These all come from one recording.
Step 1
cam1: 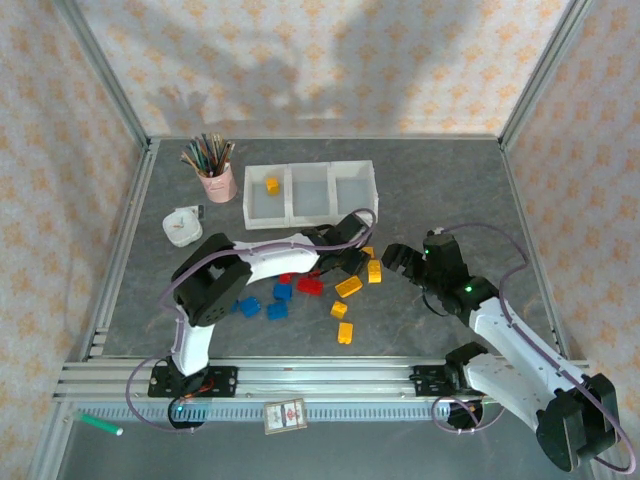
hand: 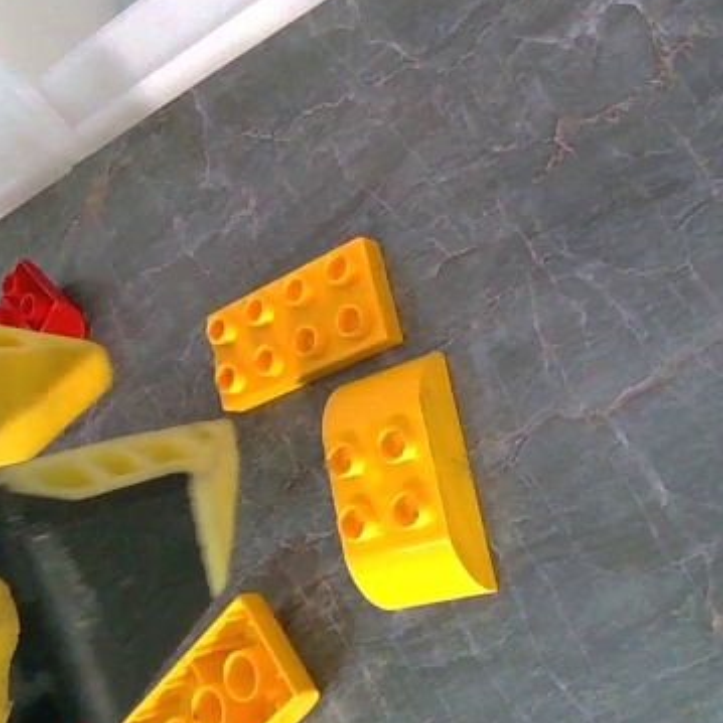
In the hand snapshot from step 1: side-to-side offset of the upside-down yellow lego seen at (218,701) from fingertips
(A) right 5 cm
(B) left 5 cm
B
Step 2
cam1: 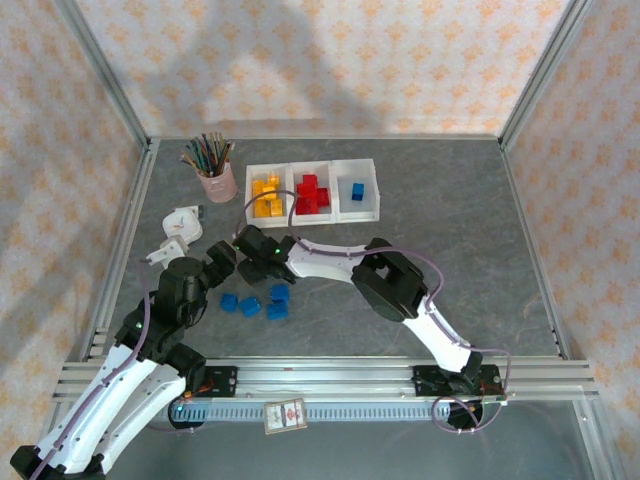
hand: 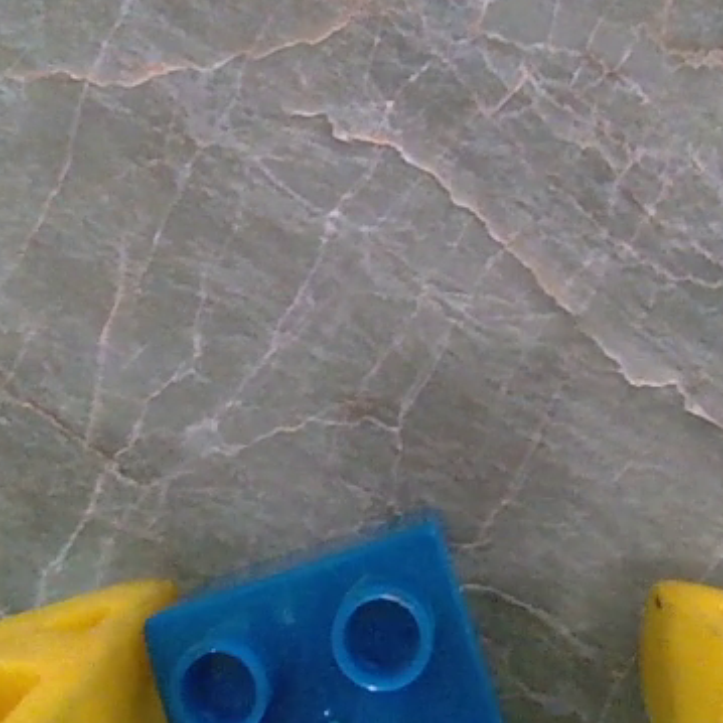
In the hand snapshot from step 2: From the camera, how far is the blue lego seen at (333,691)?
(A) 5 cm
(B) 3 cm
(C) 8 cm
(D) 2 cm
C
